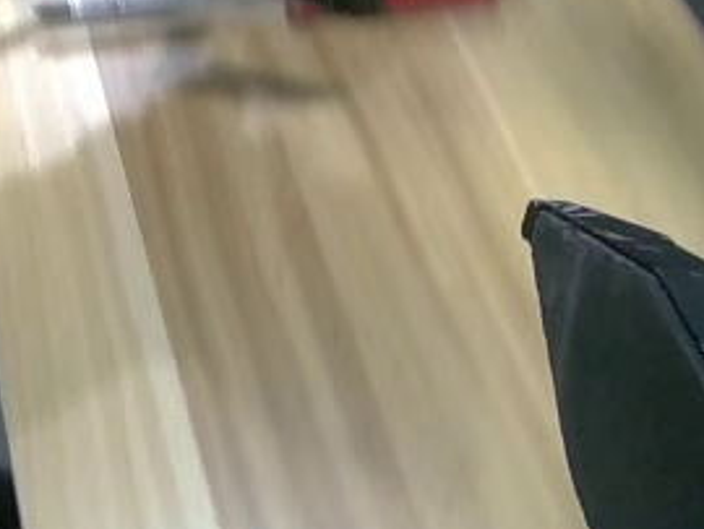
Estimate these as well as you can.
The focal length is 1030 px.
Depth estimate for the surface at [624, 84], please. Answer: Around 410 millimeters
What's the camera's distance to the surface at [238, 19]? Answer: Around 387 millimeters
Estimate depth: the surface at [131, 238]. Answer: Around 335 millimeters
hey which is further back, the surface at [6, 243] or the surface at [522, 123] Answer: The surface at [522, 123]
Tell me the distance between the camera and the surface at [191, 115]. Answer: Around 362 millimeters
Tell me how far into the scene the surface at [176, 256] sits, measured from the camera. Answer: Around 335 millimeters
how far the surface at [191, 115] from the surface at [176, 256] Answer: Around 57 millimeters
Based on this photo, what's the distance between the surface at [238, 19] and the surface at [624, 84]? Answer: Around 148 millimeters
